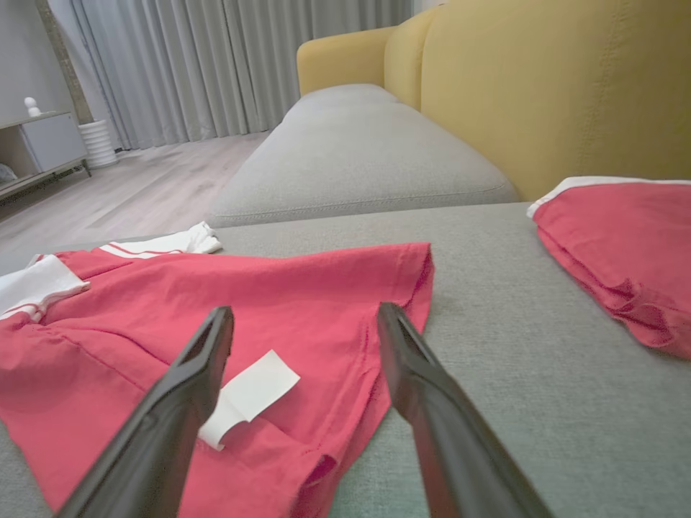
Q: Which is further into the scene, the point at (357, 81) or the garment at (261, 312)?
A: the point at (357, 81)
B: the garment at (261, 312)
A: A
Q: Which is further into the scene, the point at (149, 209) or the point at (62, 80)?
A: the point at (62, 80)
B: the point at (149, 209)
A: A
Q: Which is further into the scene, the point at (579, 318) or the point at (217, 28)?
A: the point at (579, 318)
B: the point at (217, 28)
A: B
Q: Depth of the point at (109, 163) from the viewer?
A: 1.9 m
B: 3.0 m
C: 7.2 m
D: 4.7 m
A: B
